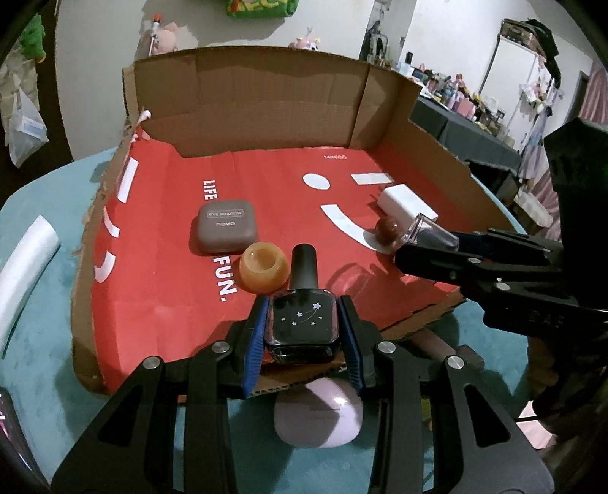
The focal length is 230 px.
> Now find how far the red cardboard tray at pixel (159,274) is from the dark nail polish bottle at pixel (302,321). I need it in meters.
Approx. 0.110 m.
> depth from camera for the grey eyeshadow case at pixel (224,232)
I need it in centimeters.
Approx. 17.0 cm.
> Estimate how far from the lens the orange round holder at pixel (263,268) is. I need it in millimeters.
Approx. 160 mm.
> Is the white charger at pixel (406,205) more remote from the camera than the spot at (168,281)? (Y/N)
Y.
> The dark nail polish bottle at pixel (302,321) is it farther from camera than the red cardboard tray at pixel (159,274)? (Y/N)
N.
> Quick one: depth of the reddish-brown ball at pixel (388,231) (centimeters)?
Approx. 20.3 cm.
